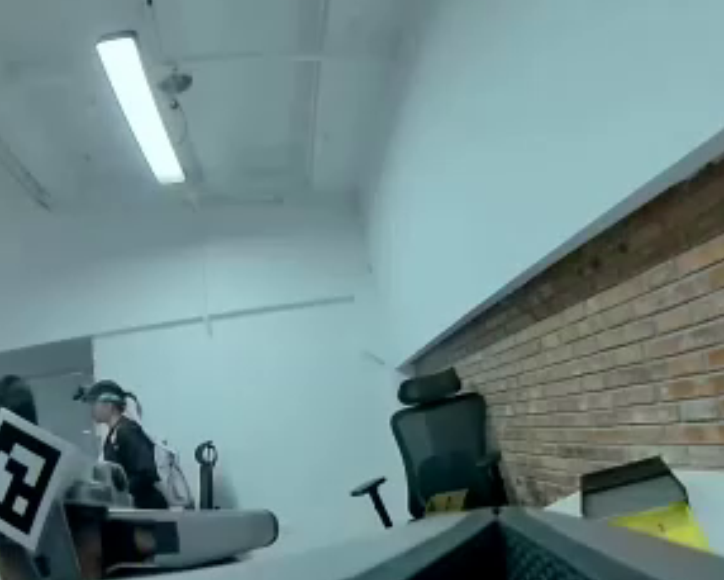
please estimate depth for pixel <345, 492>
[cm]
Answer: Its depth is about 288.8 cm.
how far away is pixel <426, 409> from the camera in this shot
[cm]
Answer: About 193.8 cm from the camera.
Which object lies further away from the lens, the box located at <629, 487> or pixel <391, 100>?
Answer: My answer is pixel <391, 100>.
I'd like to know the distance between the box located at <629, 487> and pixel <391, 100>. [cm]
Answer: I'd say 245.6 cm.
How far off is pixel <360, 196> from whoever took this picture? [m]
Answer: Pixel <360, 196> sits about 3.640 m away.
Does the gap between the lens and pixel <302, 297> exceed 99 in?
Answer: Yes
